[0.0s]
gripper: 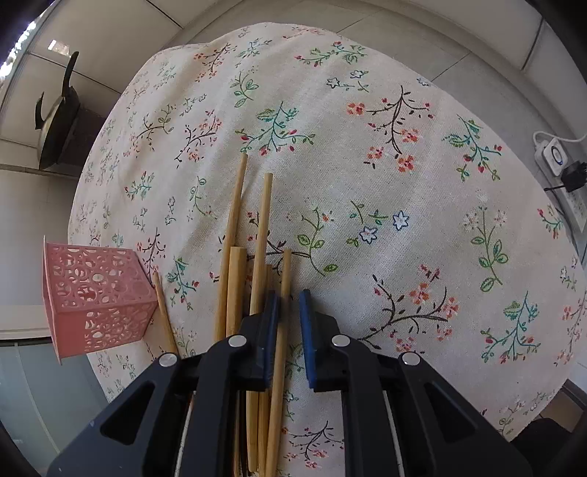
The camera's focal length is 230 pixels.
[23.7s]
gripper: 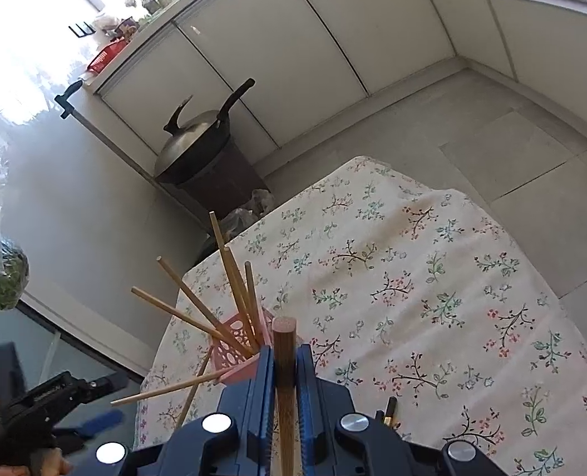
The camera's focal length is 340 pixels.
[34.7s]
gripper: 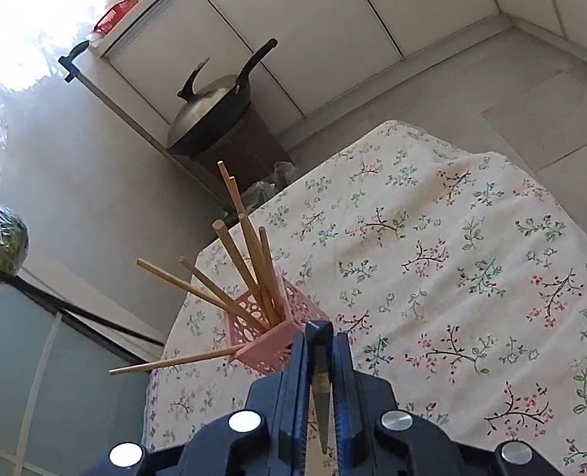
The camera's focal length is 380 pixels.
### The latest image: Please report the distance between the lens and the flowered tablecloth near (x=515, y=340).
The camera is 0.28m from the flowered tablecloth near (x=515, y=340).

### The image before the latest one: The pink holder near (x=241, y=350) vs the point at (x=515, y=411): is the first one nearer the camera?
No

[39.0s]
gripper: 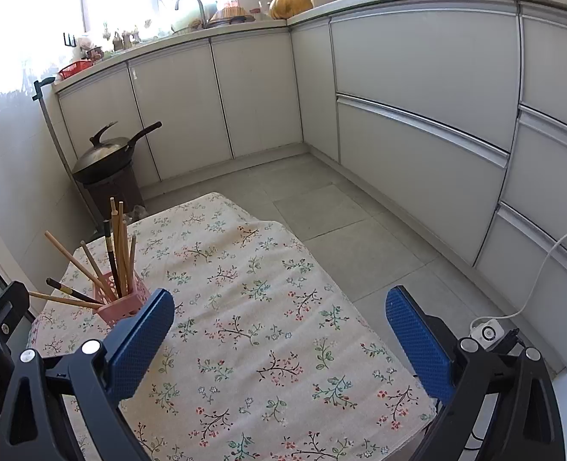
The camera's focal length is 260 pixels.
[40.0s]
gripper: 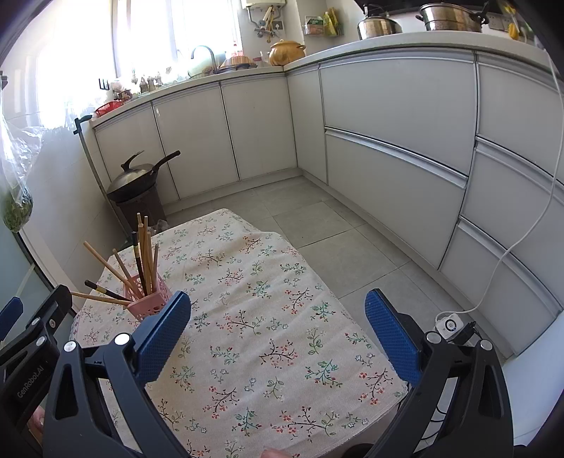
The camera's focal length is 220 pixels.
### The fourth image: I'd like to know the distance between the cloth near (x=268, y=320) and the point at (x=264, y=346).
The distance is about 0.04m.

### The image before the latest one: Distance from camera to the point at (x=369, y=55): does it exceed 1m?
No

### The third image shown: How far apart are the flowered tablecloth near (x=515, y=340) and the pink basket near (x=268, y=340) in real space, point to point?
0.22m

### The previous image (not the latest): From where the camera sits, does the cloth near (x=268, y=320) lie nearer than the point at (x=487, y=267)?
Yes

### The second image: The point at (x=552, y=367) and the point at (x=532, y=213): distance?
It comes to 0.52m.

